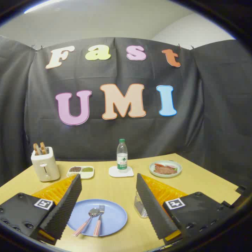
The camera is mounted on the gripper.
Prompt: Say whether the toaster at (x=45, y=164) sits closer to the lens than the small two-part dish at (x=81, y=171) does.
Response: yep

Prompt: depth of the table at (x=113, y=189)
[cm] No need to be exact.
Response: roughly 45 cm

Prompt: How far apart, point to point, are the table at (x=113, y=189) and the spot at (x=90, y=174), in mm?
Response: roughly 179 mm

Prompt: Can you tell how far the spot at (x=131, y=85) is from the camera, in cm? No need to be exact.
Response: roughly 86 cm

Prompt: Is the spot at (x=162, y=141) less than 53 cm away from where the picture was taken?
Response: nope

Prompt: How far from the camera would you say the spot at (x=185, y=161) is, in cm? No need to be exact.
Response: roughly 69 cm

